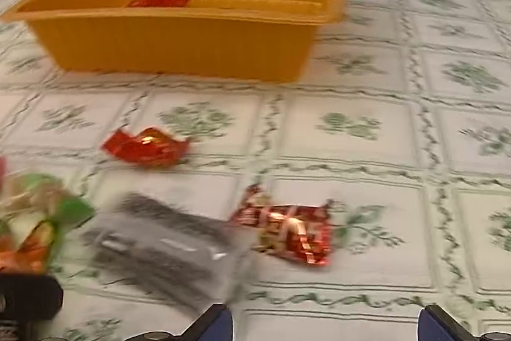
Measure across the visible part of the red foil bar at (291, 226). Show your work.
Real size ≈ 4.7 cm
Opposite edges: (235, 212), (331, 237)
Apparent size = sqrt((331 - 235)^2 + (237 - 212)^2) = 99 px
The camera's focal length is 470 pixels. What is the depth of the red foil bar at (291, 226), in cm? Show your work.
Distance from the camera = focal length * real size / apparent size = 470 * 4.7 / 99 = 22.3 cm
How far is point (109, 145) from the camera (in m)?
0.241
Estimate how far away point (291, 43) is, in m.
0.298
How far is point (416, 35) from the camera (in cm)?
40.2
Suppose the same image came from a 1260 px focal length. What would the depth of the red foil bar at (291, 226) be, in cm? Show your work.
Distance from the camera = focal length * real size / apparent size = 1260 * 4.7 / 99 = 59.8 cm
